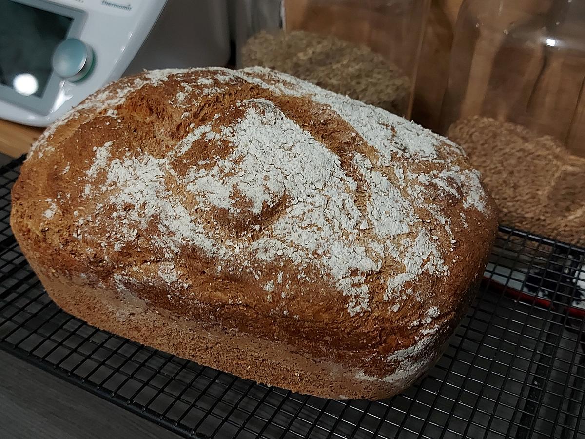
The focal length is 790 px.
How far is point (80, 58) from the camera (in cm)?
64.3
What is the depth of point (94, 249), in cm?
49.0
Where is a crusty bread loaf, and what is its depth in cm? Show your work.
Position in the image: (256, 229)
Edges: (21, 180), (480, 271)
Apparent span = √((480 − 21)² + (271 − 180)²) = 468 px
Actual span ≈ 29.5 cm
Depth = focal length × actual span ÷ apparent span = 790 × 29.5 ÷ 468 = 49.8 cm
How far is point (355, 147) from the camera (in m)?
0.518
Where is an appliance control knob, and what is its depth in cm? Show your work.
Position in the image: (72, 59)
Edges: (68, 80), (76, 38)
Apparent span = √((76 − 68)² + (80 − 38)²) = 43 px
Actual span ≈ 3.5 cm
Depth = focal length × actual span ÷ apparent span = 790 × 3.5 ÷ 43 = 64.3 cm
